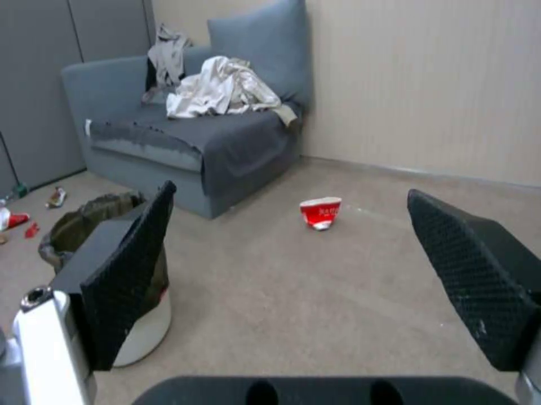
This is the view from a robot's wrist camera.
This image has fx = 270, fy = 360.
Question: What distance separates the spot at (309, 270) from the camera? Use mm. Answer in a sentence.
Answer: Relative to the camera, the spot at (309, 270) sits at a depth of 862 millimetres.

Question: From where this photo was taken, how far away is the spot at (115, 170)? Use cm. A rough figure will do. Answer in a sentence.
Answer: Looking through the camera, the spot at (115, 170) is about 166 centimetres away.

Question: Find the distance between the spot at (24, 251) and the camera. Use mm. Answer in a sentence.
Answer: The z-distance from the camera to the spot at (24, 251) is 1153 millimetres.

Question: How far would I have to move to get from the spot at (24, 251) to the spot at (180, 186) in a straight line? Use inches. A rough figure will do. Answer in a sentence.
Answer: Measured point to point, the spot at (24, 251) and the spot at (180, 186) are 26 inches apart.

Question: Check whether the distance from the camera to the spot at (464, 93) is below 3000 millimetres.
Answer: yep

